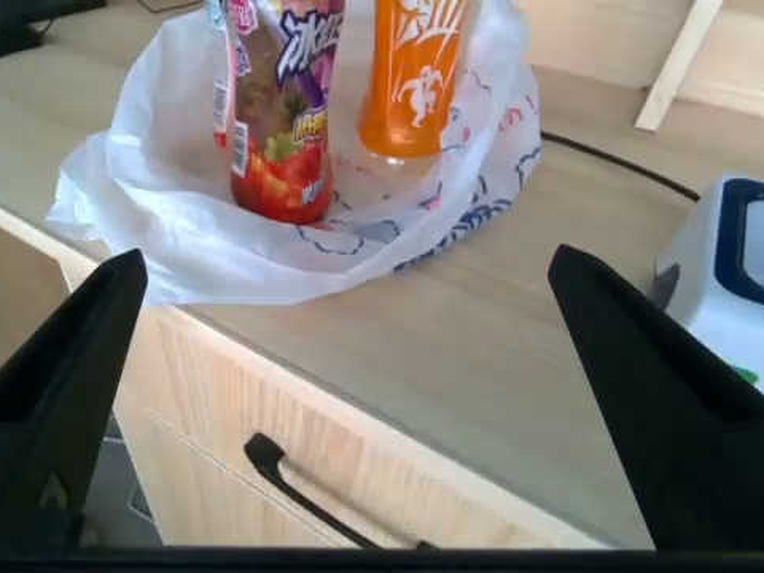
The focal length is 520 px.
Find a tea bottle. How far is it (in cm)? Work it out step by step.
Position in the image: (282, 110)
Endpoints: (229, 108), (327, 112)
Span in the image = √((327 - 229)² + (112 - 108)²) = 98 px
True span ≈ 5.6 cm
Distance = focal length · true span / span in the image = 520 · 5.6 / 98 = 29.7 cm
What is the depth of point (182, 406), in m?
0.380
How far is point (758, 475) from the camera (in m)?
0.067
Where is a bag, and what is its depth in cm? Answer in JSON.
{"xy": [188, 207], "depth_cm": 26.4}
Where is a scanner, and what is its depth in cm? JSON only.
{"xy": [761, 253], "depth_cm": 23.8}
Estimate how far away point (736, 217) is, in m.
0.249
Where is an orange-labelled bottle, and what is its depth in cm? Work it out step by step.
Position in the image: (419, 80)
Endpoints: (371, 71), (454, 83)
Span in the image = √((454 - 371)² + (83 - 71)²) = 84 px
True span ≈ 5.8 cm
Distance = focal length · true span / span in the image = 520 · 5.8 / 84 = 35.9 cm
